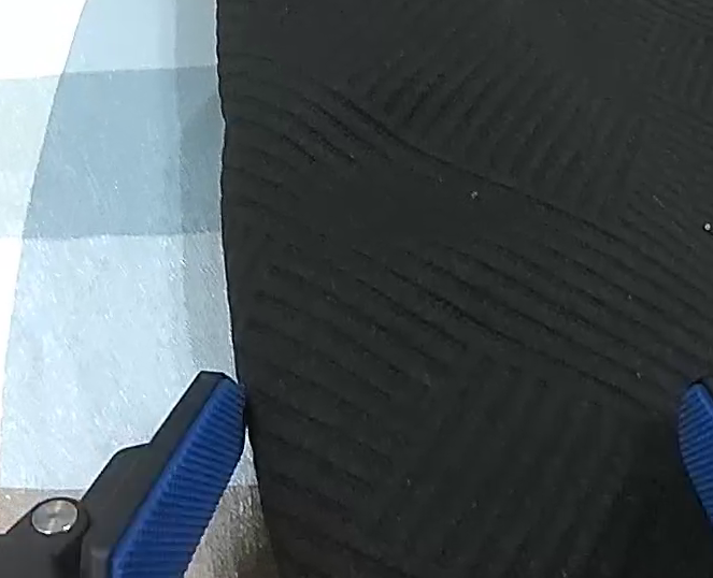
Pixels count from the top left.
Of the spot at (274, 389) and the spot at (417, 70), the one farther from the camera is the spot at (417, 70).
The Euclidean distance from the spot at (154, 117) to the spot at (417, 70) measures 0.08 m.
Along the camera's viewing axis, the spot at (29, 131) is 0.18 m out.
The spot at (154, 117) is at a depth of 0.19 m.
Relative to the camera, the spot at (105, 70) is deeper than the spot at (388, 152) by 0.04 m.
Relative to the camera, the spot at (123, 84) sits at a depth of 0.20 m.
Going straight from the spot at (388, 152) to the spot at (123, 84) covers 0.10 m.
